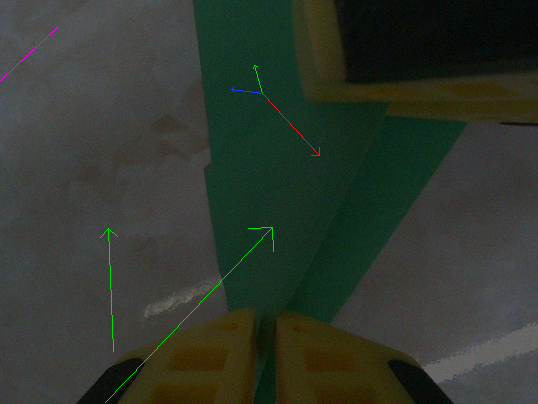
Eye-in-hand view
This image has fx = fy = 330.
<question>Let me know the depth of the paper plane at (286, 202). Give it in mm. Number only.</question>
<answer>115</answer>
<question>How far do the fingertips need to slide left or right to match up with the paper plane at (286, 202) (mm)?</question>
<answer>right by 7</answer>
